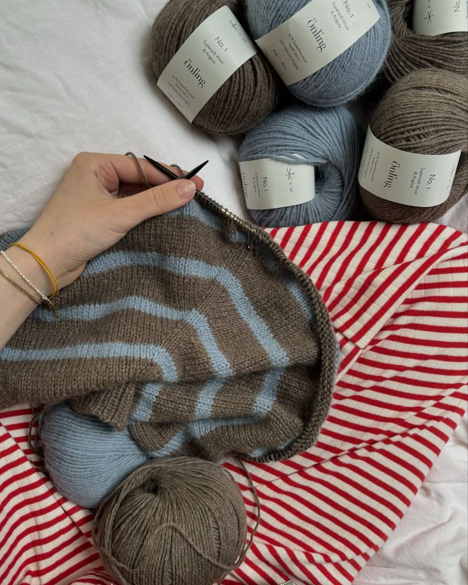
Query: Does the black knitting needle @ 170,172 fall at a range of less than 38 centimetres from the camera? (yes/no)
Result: No
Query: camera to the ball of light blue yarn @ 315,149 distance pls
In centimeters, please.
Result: 53.2
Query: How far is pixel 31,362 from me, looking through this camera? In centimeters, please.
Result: 49.8
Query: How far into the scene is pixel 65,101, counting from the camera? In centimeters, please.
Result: 52.3
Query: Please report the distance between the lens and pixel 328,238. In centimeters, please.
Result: 55.5
